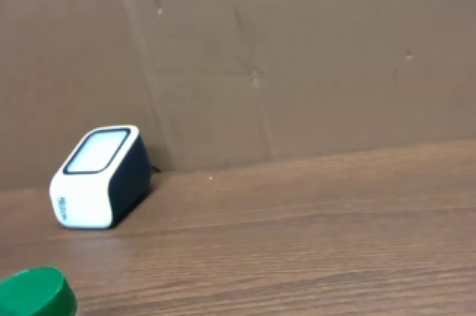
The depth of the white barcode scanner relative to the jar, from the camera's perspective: farther.
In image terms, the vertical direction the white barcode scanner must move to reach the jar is down.
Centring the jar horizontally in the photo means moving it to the right.
